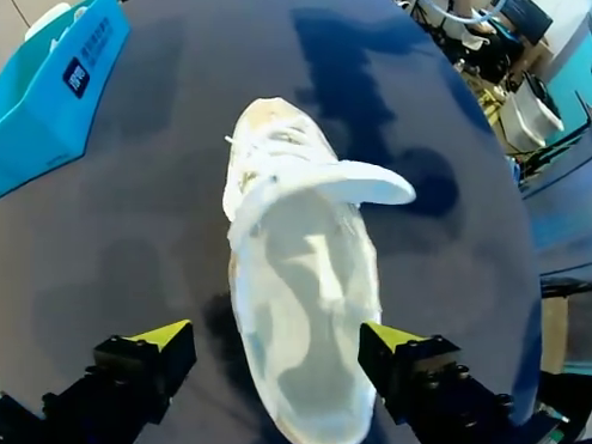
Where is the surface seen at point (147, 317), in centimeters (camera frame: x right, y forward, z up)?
(-14.6, 20.8, -9.5)

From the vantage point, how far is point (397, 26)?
1.249ft

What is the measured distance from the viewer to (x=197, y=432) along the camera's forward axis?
17.6 centimetres

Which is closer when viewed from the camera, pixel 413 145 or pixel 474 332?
pixel 474 332

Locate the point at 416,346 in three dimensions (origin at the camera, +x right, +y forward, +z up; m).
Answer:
(0.042, 0.072, -0.042)

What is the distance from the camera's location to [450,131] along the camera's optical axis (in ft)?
0.982

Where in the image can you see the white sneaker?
[296, 235]

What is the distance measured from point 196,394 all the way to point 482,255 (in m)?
0.355

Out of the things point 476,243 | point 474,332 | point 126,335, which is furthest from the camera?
point 476,243

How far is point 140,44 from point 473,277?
2.142 ft

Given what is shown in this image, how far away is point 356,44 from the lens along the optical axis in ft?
1.118

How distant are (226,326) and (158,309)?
72mm

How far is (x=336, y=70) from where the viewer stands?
0.315 m

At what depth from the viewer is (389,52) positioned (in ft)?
1.124

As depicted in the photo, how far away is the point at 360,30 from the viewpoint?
0.358 m

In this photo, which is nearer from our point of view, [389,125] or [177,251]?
[177,251]

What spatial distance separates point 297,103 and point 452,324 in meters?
0.317

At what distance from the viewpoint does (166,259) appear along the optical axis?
0.743 ft
